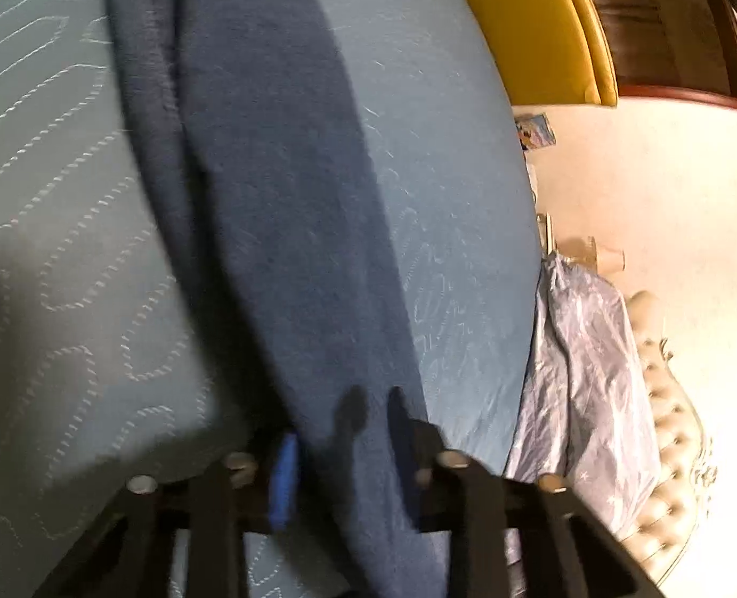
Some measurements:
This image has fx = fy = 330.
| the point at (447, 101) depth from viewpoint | 14.4 inches. |
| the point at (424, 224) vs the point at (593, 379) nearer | The point at (424, 224). |
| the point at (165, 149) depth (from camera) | 3.7 inches. |
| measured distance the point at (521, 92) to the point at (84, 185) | 56.5 inches. |
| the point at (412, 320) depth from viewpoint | 10.0 inches. |
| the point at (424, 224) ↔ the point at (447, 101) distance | 8.6 inches. |
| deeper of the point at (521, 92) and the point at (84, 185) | The point at (521, 92). |
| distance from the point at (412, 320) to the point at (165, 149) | 8.0 inches. |
